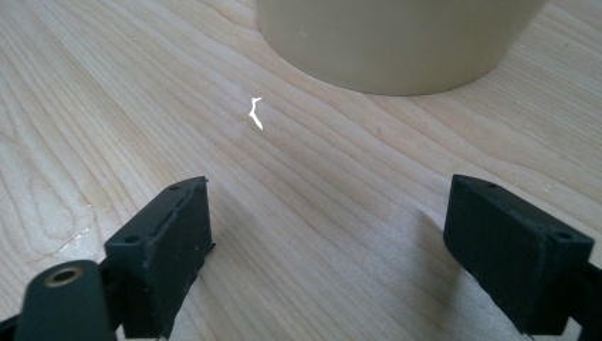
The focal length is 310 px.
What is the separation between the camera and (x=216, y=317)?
9.2 cm

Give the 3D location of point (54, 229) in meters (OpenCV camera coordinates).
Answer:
(-0.083, 0.020, 0.104)

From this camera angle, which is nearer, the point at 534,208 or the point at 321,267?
the point at 534,208

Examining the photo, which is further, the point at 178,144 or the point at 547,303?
the point at 178,144

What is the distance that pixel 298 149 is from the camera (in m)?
0.120

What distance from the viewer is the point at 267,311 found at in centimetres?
9.2

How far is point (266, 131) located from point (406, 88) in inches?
2.40

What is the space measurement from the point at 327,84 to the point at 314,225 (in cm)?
6.5

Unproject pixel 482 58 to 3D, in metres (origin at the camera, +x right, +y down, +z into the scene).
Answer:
(0.073, -0.045, 0.122)

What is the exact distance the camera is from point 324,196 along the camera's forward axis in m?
0.110

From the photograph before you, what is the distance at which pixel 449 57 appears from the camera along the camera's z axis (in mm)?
115

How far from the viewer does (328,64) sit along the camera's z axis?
0.417 ft

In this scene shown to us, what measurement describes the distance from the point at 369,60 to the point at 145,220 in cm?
9.6

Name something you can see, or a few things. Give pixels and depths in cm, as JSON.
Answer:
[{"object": "small white scrap", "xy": [259, 122], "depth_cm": 12.6}, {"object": "pale wooden desk", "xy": [129, 107], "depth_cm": 12.9}, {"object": "cream container", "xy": [398, 43], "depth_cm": 10.9}]

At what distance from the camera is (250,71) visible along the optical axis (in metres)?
0.139

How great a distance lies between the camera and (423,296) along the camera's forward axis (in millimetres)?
95

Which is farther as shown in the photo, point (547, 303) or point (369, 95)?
point (369, 95)

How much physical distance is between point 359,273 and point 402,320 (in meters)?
0.018
